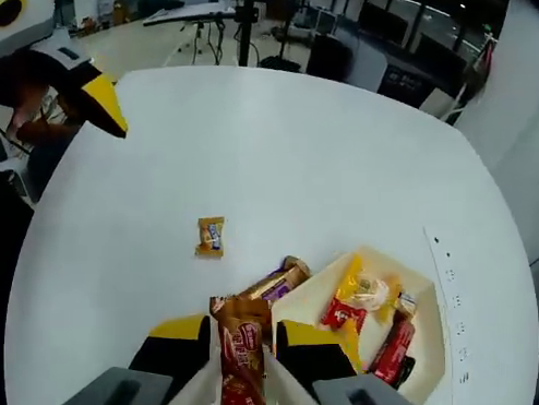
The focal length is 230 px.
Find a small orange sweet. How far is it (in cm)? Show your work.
Position in the image: (212, 235)
Edge pixels: (209, 257), (210, 217)
Apparent size = √((210 - 209)² + (257 - 217)²) = 40 px
True size ≈ 4.3 cm
Distance from the camera = focal length × true size / apparent size = 230 × 4.3 / 40 = 24.7 cm
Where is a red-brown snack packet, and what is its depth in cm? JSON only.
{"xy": [241, 370], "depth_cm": 10.6}
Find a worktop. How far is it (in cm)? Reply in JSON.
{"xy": [314, 159], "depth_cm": 32.1}
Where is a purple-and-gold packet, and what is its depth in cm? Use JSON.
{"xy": [276, 280], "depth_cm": 20.4}
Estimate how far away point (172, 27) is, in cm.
299.5
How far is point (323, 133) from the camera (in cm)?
36.1
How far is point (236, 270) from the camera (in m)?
0.222
